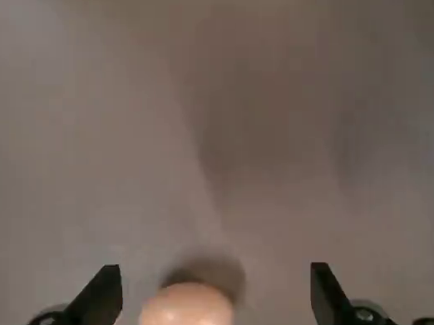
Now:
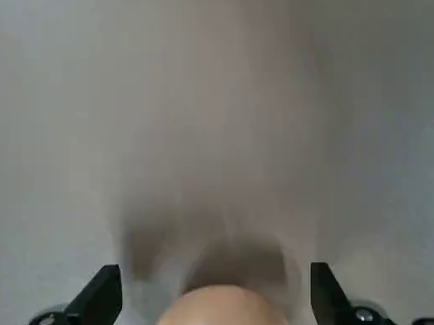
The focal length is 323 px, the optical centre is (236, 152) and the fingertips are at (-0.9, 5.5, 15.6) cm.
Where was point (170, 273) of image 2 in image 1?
[151, 272]
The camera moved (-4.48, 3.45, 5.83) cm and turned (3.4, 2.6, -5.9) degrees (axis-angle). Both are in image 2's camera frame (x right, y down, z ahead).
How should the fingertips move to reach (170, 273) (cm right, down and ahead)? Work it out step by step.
In image 1: (151, 272)
Lens distortion: small
With the camera's turn undone = (151, 272) rotated by (-3.4, -2.6, 5.9) degrees = (119, 286)
Shift in x = 119 − 170 = -51 px
Pixels from centre = 119 − 236 = -117 px
Depth = (focal length × move right − pixels from centre × move ahead) / shift = (323 × (-4.48) − (-117) × 5.83) / (-51) = (-1447.04 − (-682.11)) / (-51) = -764.93 / (-51) = 15.0 cm
Right of the camera = (x − centre x) × depth / focal length = (170 − 236) × 15.0 / 323 = -3.1 cm
Down from the camera = (y − centre y) × depth / focal length = (273 − 152) × 15.0 / 323 = 5.6 cm
From the fingertips = (right, down, depth) − fingertips = (-3.1, 5.6, 15.0) − (-0.9, 5.5, 15.6) = (-2.2, 0.1, -0.6) cm
Would closing now pinch that exact spot? maybe
